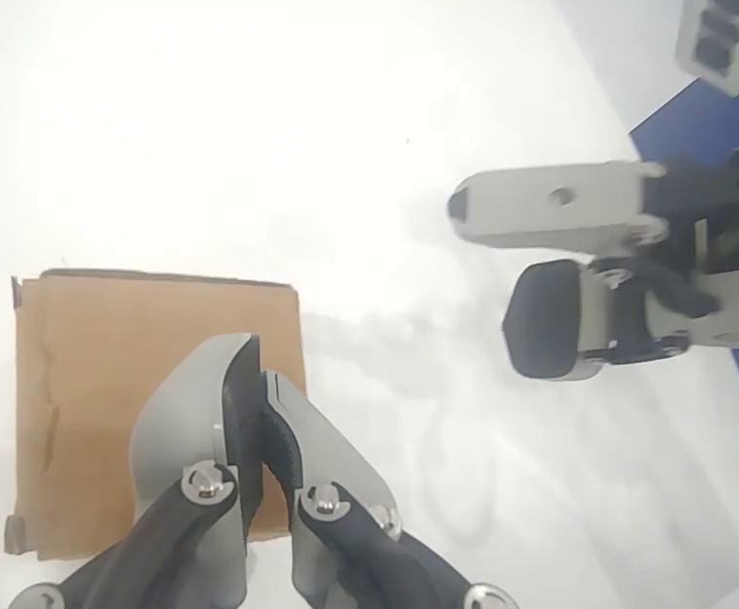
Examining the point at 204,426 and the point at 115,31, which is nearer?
the point at 204,426

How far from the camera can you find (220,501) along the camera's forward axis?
7.6 cm

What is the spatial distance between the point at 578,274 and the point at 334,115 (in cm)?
18.0

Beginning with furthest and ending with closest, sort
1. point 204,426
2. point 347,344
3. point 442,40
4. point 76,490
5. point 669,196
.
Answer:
1. point 442,40
2. point 347,344
3. point 669,196
4. point 76,490
5. point 204,426

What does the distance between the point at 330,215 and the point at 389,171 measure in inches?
2.30

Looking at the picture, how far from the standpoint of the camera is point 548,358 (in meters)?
0.241

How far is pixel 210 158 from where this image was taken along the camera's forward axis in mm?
267

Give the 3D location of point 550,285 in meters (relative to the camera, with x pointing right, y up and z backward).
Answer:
(0.085, 0.008, -0.247)

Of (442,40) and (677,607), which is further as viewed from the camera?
(442,40)

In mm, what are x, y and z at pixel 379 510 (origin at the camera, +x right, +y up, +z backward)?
(2, -39, -87)

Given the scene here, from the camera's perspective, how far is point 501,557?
24.5 cm

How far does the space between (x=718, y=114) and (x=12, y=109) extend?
61.4cm

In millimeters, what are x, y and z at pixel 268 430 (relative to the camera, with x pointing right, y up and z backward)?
(-23, -29, -105)

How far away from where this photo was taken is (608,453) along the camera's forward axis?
306 millimetres

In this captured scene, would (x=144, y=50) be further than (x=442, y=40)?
No

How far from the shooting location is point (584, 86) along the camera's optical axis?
46.4 cm

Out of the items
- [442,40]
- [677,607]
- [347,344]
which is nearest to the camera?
[347,344]

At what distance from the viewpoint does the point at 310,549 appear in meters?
0.080

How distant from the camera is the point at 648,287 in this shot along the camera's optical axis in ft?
0.510

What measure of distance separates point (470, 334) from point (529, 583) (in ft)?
0.461

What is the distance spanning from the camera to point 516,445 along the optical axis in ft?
0.911

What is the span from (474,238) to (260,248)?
139 millimetres

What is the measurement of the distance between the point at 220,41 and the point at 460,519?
0.318 metres
